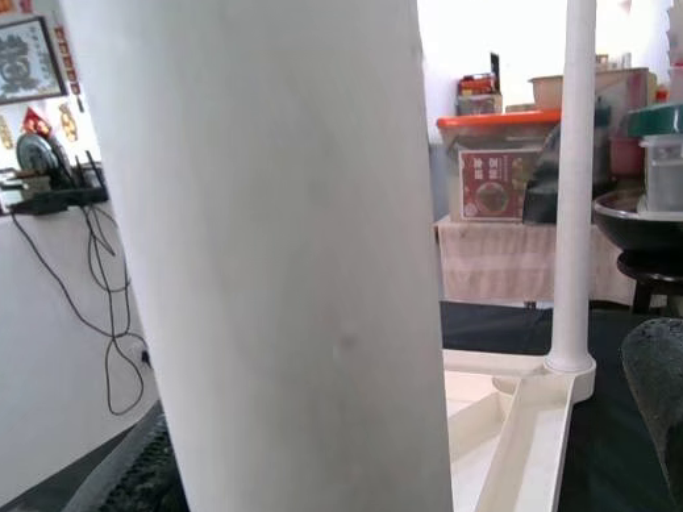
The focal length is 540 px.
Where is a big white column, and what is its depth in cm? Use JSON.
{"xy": [257, 104], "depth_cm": 5.2}
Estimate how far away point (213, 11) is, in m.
0.050
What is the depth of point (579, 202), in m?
0.452
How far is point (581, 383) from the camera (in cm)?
51.3
